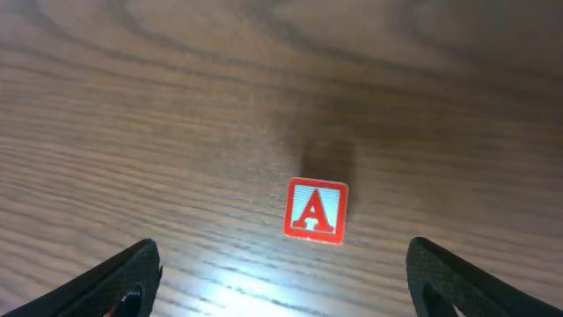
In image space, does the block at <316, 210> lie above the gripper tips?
yes
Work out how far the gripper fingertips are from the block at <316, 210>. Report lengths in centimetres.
around 4.8cm
